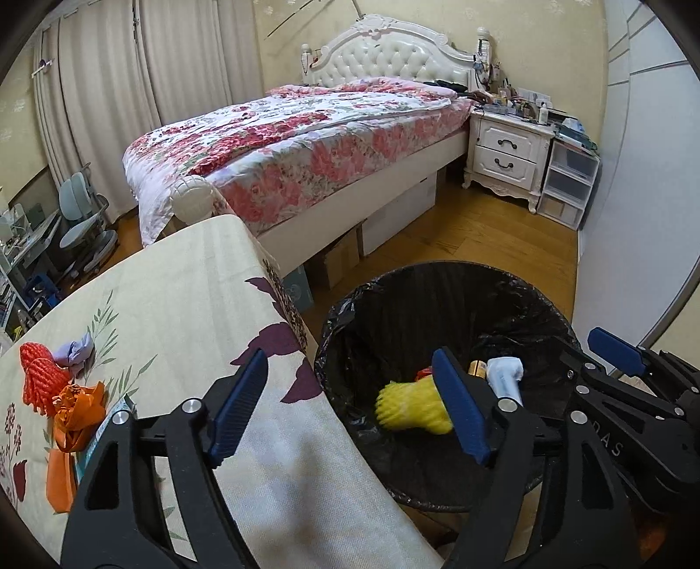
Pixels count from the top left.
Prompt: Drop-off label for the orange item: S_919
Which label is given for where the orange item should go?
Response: The orange item should go to S_919.

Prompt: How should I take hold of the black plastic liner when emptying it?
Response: Gather the rim and lift gently.

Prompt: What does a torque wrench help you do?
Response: It helps you tighten a bolt or nut to a set torque.

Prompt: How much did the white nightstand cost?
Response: The photo doesn't show its price, so I can't tell.

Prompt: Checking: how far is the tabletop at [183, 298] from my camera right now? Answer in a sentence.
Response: It's 20.9 centimetres away.

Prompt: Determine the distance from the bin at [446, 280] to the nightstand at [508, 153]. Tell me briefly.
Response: About 152.9 centimetres.

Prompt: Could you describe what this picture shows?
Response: A bedroom with a flower-patterned bed, a cloth-covered surface holding small colourful items, and a black-lined bin, with dark gripper jaws in the foreground.

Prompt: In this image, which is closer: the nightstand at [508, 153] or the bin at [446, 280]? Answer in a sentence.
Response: Pretty sure it's the bin.

